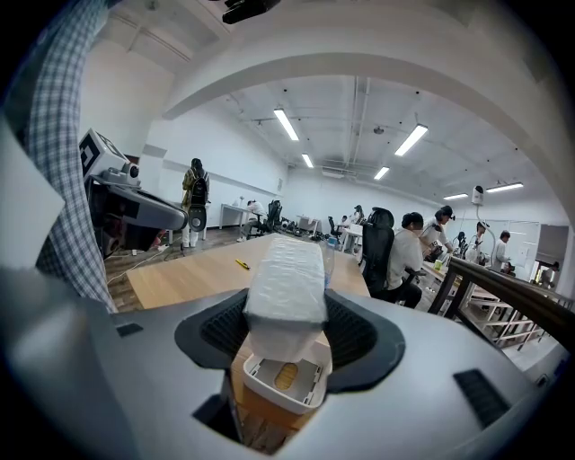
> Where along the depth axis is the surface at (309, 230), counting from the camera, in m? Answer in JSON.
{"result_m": 5.51}
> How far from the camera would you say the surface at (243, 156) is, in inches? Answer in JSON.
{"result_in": 142}
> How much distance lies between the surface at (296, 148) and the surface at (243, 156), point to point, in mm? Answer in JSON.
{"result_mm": 2151}
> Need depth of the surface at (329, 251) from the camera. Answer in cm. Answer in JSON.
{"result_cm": 45}
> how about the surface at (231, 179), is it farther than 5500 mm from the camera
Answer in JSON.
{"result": false}
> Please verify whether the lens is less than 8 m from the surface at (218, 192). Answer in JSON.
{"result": true}
